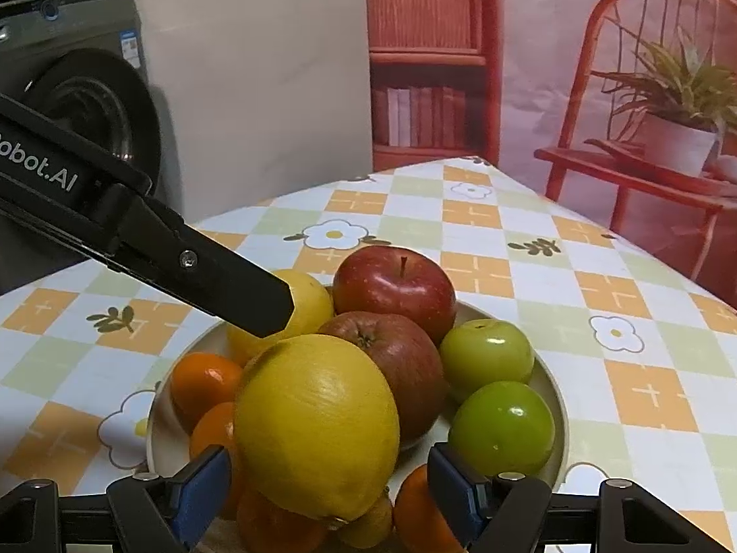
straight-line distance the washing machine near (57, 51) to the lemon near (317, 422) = 105.5 cm
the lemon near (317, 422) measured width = 5.0 cm
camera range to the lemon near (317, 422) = 12.9 cm
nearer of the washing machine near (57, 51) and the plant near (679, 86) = the plant
